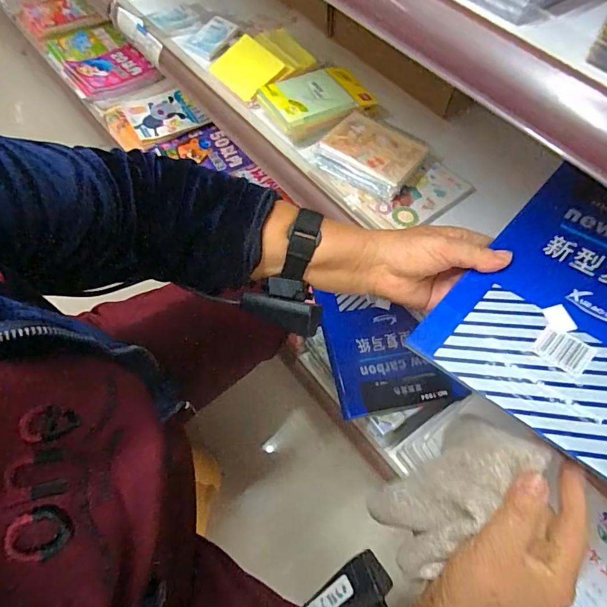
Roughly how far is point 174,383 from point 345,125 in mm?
419

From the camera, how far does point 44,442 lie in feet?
0.773

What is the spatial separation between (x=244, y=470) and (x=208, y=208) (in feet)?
2.141

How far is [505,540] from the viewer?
0.264 meters

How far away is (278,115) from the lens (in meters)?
0.561

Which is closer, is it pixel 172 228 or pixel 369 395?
pixel 172 228

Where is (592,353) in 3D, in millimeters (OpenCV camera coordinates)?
(213, 37, 313)

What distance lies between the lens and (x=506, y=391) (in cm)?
30.8

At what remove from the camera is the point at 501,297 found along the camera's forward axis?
349 millimetres

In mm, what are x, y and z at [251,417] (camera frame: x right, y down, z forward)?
(-109, 241, 894)

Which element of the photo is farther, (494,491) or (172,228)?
(172,228)

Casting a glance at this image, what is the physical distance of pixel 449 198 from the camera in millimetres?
541

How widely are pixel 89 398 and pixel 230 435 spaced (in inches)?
26.82

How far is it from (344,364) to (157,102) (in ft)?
2.503

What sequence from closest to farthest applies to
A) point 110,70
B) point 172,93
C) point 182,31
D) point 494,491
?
point 494,491, point 182,31, point 172,93, point 110,70

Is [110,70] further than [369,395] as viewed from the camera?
Yes

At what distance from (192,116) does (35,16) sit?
27.30 inches

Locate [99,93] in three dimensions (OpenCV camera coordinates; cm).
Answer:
(-50.2, -51.5, 107.2)

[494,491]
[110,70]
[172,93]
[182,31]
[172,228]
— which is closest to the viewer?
[494,491]

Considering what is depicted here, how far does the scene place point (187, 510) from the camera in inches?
17.38

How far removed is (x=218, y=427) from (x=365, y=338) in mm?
409

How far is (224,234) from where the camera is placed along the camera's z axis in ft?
1.180

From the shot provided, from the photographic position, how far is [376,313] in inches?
27.42
